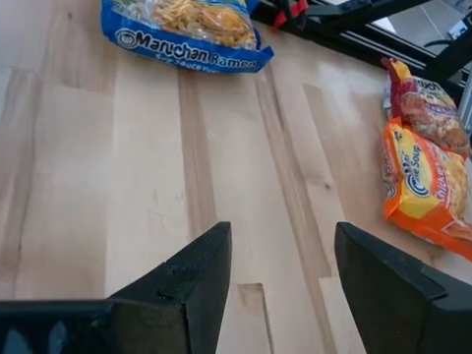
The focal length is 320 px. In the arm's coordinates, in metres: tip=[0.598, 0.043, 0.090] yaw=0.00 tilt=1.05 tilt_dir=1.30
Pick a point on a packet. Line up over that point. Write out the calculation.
Packet: at (197, 34)
Where the gripper would land: (207, 299)
Gap right in the picture ≈ -0.038 m
Gap up in the picture ≈ 0.167 m
Picture right, in the arm's axes = (cos(yaw), sin(yaw)) = (cos(0.00), sin(0.00)) = (1.000, 0.000)
Picture up, in the arm's axes = (-sin(yaw), cos(yaw)) = (0.000, 1.000)
Move = gap right × picture right + gap up × picture up = -0.038 × (1.000, 0.000) + 0.167 × (0.000, 1.000) = (-0.038, 0.167) m
Goal = tip + move = (0.598, 0.043) + (-0.038, 0.167) = (0.560, 0.210) m
Distance to move = √((-0.038)² + 0.167²) = 0.171 m
Lined up before the move (within 0.02 m)? 0.171 ≥ 0.02, so no
